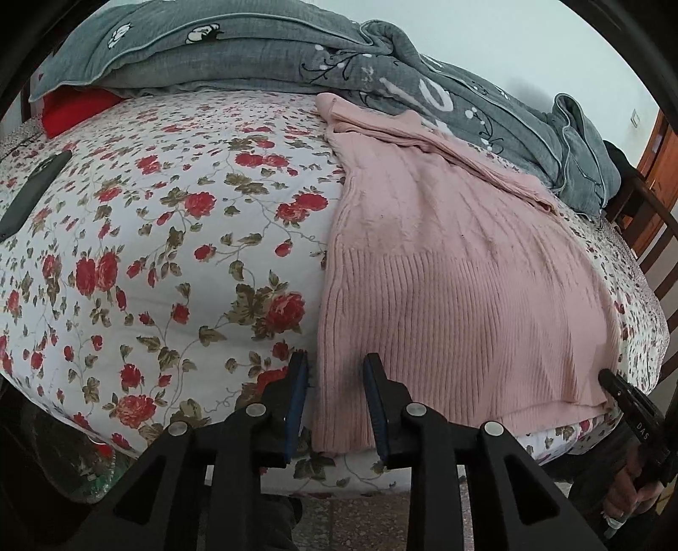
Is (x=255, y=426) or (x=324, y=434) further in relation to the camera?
(x=324, y=434)

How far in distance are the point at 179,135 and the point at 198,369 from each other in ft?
0.755

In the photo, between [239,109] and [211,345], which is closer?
[211,345]

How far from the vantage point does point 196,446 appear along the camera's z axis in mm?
61

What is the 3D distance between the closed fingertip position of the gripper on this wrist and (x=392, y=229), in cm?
7.8

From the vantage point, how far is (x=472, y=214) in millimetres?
173

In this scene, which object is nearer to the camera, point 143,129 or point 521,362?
point 521,362

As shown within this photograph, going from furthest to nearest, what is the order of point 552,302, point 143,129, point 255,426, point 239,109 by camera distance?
point 239,109
point 143,129
point 552,302
point 255,426

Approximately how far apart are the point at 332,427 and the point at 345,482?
0.030 m

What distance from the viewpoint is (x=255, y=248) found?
127mm

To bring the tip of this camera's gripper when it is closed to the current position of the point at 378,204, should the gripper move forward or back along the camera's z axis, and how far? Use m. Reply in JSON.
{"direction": "forward", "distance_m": 0.019}

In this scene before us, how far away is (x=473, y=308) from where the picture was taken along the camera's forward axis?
130 millimetres

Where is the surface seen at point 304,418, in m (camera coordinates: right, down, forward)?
(-0.014, 0.058, 0.111)

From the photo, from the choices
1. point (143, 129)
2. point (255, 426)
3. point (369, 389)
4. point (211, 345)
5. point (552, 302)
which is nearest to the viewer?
point (255, 426)

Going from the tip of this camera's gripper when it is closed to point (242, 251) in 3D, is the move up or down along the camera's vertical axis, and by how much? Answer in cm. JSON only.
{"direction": "up", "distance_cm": 5.6}

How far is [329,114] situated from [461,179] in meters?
0.167

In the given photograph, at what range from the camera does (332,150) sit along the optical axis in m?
0.216

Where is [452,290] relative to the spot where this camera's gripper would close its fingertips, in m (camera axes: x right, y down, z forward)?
(0.064, -0.037, 0.000)

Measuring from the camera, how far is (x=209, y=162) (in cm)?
15.9

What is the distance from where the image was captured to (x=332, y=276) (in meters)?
0.120

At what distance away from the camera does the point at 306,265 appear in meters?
0.128

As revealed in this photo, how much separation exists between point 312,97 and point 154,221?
472 mm

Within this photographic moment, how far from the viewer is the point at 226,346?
0.121 meters

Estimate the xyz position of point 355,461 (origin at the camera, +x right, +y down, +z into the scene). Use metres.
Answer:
(0.010, 0.078, 0.103)

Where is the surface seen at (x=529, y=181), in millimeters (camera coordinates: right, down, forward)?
(331, -193, 319)

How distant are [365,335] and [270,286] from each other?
0.050 m

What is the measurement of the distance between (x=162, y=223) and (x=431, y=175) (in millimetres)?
208
